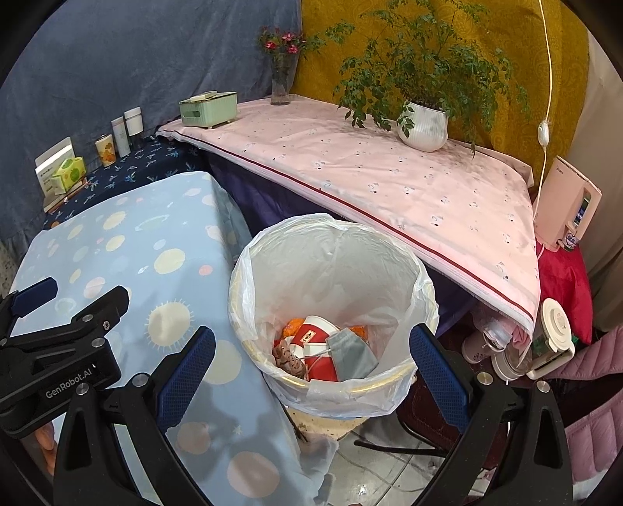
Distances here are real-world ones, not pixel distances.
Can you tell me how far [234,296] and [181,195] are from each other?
320 mm

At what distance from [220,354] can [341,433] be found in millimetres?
293

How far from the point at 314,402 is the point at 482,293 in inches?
10.14

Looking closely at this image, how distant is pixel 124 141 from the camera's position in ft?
2.373

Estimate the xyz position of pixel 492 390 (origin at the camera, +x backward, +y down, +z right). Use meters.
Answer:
(-0.056, 0.043, 0.060)

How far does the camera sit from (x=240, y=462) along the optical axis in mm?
152

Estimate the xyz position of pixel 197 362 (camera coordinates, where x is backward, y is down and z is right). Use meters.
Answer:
(-0.088, 0.043, -0.049)

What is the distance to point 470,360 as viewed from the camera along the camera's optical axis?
0.471m

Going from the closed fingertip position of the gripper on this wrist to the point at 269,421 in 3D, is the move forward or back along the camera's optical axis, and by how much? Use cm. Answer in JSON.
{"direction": "forward", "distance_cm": 5.7}

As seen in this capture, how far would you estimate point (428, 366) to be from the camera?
0.086 m

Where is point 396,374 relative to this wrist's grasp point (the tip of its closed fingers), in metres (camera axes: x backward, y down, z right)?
(-0.072, 0.070, 0.077)

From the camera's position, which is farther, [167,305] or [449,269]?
[449,269]

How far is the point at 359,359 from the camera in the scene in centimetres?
36.0

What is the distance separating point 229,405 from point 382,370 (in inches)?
8.21

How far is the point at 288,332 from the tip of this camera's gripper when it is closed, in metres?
0.325

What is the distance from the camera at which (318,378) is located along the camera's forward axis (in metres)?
0.340

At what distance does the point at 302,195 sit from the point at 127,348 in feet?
1.232

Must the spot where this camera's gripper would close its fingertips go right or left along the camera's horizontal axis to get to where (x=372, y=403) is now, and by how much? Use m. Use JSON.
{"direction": "right", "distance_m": 0.063}

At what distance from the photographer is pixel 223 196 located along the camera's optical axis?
1.980 feet

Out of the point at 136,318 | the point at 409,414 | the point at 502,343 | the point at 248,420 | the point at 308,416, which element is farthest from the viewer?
the point at 409,414

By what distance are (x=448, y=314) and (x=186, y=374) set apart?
1.915ft

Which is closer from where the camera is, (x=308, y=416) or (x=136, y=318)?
(x=136, y=318)

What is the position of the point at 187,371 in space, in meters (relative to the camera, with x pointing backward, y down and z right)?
(-0.079, 0.043, -0.049)

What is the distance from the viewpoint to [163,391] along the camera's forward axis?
0.060 metres

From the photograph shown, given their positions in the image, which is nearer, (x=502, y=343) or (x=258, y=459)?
(x=258, y=459)

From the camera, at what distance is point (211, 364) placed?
0.710 ft

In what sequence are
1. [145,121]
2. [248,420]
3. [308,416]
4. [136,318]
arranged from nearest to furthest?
[248,420] < [136,318] < [308,416] < [145,121]
